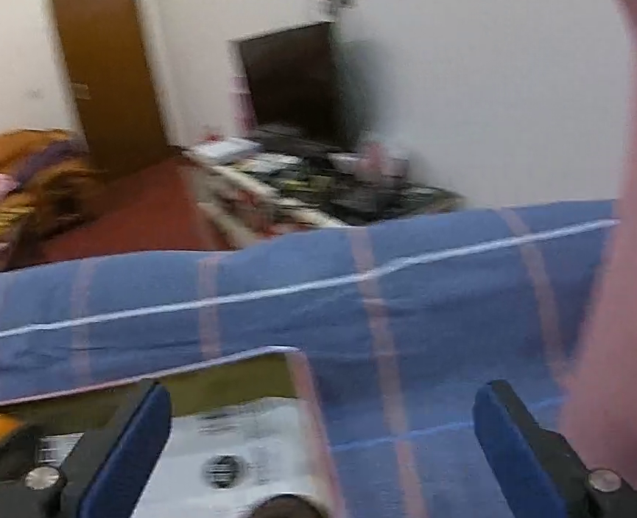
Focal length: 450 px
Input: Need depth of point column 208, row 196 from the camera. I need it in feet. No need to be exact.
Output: Close to 8 ft.
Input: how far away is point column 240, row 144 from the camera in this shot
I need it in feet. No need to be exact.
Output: 7 ft from the camera.
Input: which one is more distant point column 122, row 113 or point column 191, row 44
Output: I think point column 122, row 113.
